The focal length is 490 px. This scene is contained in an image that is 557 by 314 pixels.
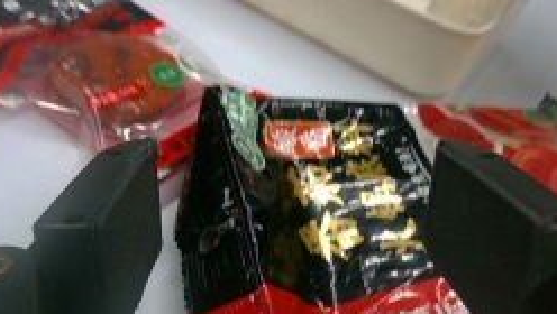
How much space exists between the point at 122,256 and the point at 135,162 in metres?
0.020

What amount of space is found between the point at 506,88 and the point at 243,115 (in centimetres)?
20.2

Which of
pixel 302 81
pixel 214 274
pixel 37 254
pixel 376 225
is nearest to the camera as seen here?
pixel 37 254

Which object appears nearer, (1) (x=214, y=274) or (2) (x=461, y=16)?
(1) (x=214, y=274)

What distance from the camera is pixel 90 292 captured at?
0.241 feet

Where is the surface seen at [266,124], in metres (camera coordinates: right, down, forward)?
(-0.006, -0.014, 0.216)

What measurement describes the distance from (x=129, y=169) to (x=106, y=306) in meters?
0.026

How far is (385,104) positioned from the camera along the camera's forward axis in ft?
0.794

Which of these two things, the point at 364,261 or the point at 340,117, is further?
the point at 340,117

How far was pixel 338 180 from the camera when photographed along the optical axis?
8.07 inches

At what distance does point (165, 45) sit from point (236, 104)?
0.088 m

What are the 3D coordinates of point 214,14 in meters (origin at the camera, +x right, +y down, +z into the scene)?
(-0.042, -0.092, 0.323)

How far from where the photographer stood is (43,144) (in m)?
0.218

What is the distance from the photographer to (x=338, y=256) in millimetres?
177

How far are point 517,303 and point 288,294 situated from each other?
91 mm

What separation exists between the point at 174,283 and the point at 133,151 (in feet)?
0.314

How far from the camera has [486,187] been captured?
0.088m

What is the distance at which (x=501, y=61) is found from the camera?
351 mm

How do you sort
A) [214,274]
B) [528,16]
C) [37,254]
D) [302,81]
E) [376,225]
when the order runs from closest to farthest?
1. [37,254]
2. [214,274]
3. [376,225]
4. [302,81]
5. [528,16]

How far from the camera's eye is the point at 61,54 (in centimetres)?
23.1

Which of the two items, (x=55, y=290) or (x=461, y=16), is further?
(x=461, y=16)

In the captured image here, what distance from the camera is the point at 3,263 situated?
0.231 ft

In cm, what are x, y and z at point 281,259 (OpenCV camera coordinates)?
(0.1, 3.6, 16.8)
